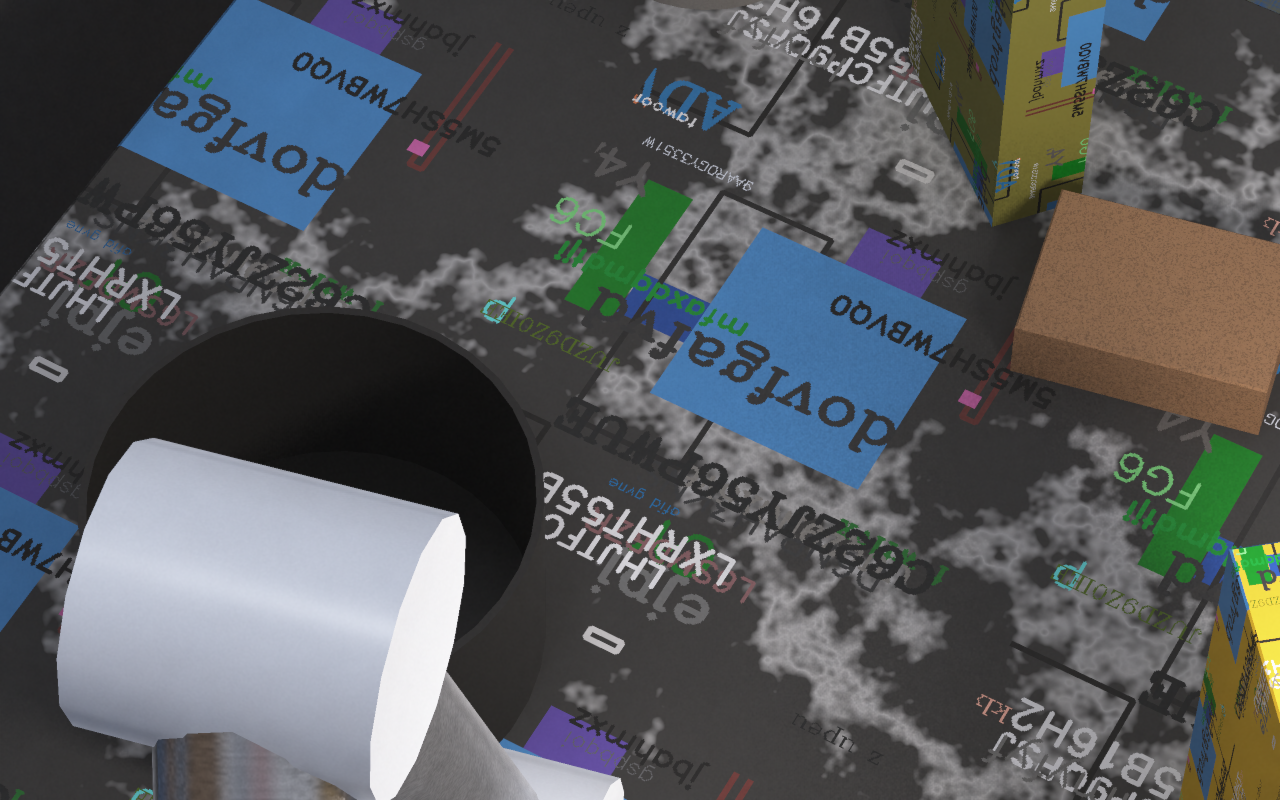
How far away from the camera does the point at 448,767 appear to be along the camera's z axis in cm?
111.6

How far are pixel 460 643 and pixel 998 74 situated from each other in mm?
328

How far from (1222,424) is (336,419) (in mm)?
348

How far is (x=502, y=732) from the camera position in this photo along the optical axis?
61.63 inches

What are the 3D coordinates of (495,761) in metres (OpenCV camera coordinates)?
(-0.041, 0.103, 1.186)

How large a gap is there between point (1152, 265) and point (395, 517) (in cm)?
72.7

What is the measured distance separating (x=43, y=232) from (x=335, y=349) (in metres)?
0.439

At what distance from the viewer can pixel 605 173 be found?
1.717 meters

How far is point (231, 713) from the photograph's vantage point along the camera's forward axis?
966mm

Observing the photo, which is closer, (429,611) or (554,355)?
(429,611)

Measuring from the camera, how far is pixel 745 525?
63.83 inches

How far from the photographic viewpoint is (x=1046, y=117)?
1.648 metres

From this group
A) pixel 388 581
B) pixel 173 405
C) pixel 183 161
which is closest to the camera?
pixel 388 581

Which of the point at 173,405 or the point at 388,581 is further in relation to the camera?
the point at 173,405

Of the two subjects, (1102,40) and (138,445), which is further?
(1102,40)

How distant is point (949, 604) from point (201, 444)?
29.4 cm

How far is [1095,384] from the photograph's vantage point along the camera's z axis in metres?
1.648

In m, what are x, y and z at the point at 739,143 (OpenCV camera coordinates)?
(0.041, -0.106, 1.725)

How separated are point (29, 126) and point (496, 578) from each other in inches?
17.20

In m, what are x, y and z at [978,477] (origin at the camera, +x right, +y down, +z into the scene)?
(0.132, 0.030, 1.632)

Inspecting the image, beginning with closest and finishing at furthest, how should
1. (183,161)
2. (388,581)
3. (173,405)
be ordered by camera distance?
(388,581), (173,405), (183,161)

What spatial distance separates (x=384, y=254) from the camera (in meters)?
1.695

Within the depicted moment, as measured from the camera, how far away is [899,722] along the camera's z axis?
1.572 m
